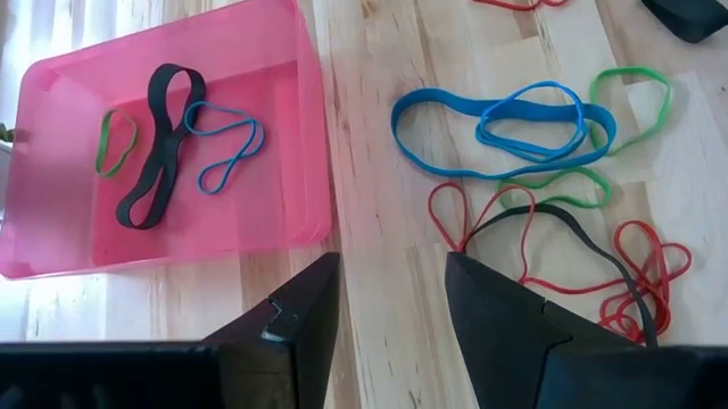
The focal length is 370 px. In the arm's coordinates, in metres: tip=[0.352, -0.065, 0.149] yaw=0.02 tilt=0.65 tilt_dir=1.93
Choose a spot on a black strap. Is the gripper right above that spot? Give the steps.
Black strap: at (160, 164)
Where the gripper would land: (439, 290)
Offset right in the image ≈ -0.238 m
Offset up in the image ≈ 0.113 m
Image right, in the arm's axes = (cos(yaw), sin(yaw)) = (cos(0.02), sin(0.02)) = (1.000, 0.020)
Image up, in the arm's axes = (-sin(yaw), cos(yaw)) = (-0.020, 1.000)
Move = offset right × image right + offset up × image up = -0.238 × (1.000, 0.020) + 0.113 × (-0.020, 1.000) = (-0.240, 0.108) m
Goal = tip + move = (0.352, -0.065) + (-0.240, 0.108) = (0.112, 0.043) m
Length of the move = √((-0.240)² + 0.108²) = 0.263 m
Lined up (within 0.02 m)? 0.263 ≥ 0.02, so no
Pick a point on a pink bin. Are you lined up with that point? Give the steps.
Pink bin: at (243, 43)
Where the gripper would land: (439, 290)
Offset right in the image ≈ -0.145 m
Offset up in the image ≈ 0.201 m
Image right, in the arm's axes = (cos(yaw), sin(yaw)) = (cos(0.02), sin(0.02)) = (1.000, 0.020)
Image up, in the arm's axes = (-sin(yaw), cos(yaw)) = (-0.020, 1.000)
Move = offset right × image right + offset up × image up = -0.145 × (1.000, 0.020) + 0.201 × (-0.020, 1.000) = (-0.149, 0.198) m
Goal = tip + move = (0.352, -0.065) + (-0.149, 0.198) = (0.203, 0.133) m
Length of the move = √((-0.149)² + 0.198²) = 0.248 m
Lined up (within 0.02 m)? 0.248 ≥ 0.02, so no
